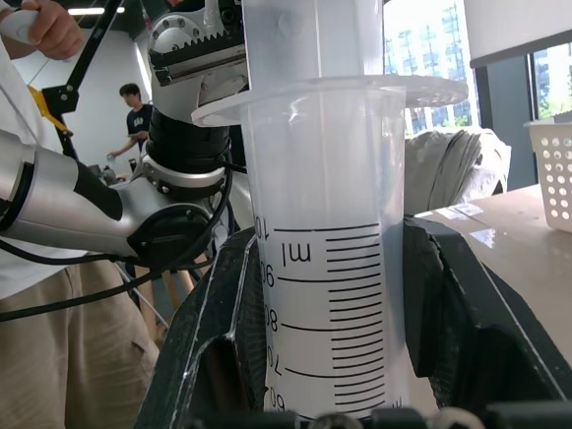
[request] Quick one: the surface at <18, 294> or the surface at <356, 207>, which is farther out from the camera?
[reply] surface at <18, 294>
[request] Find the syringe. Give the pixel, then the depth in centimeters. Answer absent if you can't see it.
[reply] <324, 300>, 8.1cm
